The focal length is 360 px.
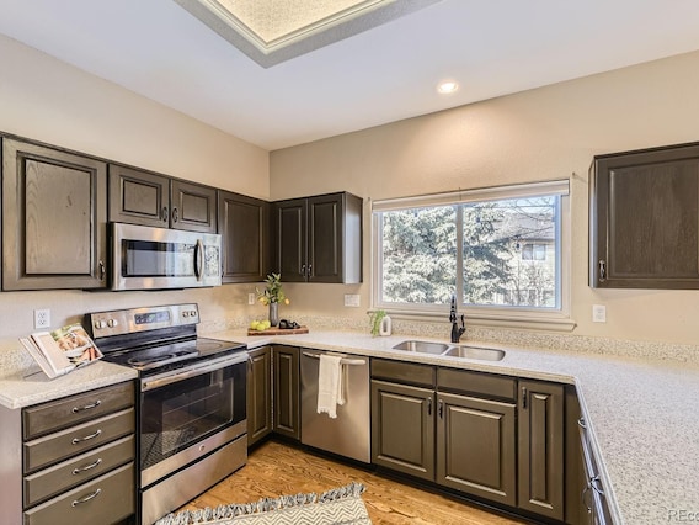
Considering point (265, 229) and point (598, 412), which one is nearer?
point (598, 412)

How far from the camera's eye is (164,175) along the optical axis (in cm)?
250

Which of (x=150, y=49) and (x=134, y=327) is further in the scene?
(x=134, y=327)

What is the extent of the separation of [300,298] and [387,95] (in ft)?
6.65

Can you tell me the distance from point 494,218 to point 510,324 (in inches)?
32.3

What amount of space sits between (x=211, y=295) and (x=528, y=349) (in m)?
2.58

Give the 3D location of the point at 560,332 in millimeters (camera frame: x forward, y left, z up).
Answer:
(2507, -1462, -482)

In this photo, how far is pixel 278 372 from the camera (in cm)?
297

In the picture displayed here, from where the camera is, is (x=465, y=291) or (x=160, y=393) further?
(x=465, y=291)

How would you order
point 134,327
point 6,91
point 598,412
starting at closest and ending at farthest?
point 598,412
point 6,91
point 134,327

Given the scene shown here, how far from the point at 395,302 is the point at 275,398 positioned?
1.30 meters

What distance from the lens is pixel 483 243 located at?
9.47ft

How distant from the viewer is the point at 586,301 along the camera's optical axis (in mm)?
2434

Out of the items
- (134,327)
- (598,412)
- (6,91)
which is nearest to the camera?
(598,412)

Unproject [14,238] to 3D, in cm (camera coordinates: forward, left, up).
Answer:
(180, 165, 12)

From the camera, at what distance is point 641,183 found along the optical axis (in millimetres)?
1974

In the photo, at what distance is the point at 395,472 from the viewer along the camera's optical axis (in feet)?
8.34

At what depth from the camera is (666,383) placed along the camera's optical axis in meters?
1.74

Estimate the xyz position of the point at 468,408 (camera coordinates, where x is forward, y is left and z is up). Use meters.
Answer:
(2.22, -0.73, -0.89)

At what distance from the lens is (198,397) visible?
2.36 m

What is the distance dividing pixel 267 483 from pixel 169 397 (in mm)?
926

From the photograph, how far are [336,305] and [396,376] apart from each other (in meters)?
1.16

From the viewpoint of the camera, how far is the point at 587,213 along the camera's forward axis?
2.42 metres
